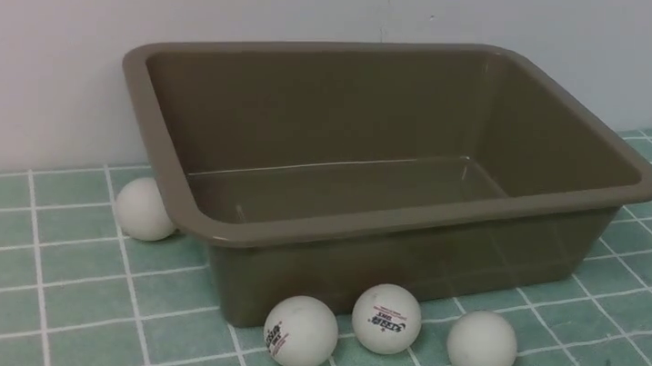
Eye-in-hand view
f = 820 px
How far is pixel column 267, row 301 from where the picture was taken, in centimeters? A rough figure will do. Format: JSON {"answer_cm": 46}
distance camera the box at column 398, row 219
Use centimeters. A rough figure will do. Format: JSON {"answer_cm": 43}
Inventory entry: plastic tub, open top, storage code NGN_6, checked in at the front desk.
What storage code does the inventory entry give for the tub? NGN_6
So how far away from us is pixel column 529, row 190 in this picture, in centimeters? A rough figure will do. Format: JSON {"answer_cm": 60}
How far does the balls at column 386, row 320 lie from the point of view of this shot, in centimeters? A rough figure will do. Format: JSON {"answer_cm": 45}
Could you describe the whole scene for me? An empty, dark olive-brown plastic tub sits on a green surface marked with a grid of white lines. Three white balls lie in front of it and another rests beside it on the left. A plain pale wall is behind everything.
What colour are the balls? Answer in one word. White
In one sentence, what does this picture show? The picture shows an empty brownish plastic tub on a green checked surface with four white balls lying around it.
